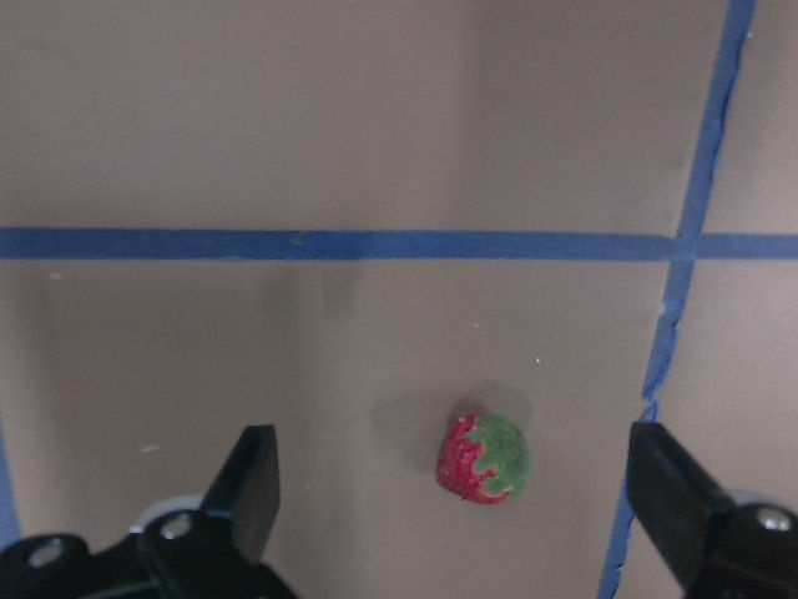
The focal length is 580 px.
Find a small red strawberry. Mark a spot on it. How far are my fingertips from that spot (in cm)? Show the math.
Where the fingertips would meet: pixel (451, 439), depth ≈ 15.9 cm
Small red strawberry: pixel (483, 461), depth ≈ 19.4 cm
Forward = object depth − fingertip depth = 19.4 − 15.9 = 3.5 cm
Right of the fingertips ≈ 1.3 cm
Down from the fingertips ≈ 1.6 cm
Total distance = √(forward² + right² + down²) = √(3.5² + 1.3² + 1.6²) = 4.1 cm
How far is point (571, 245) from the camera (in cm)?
20.2
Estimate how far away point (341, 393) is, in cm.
20.6
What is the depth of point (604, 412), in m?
0.229
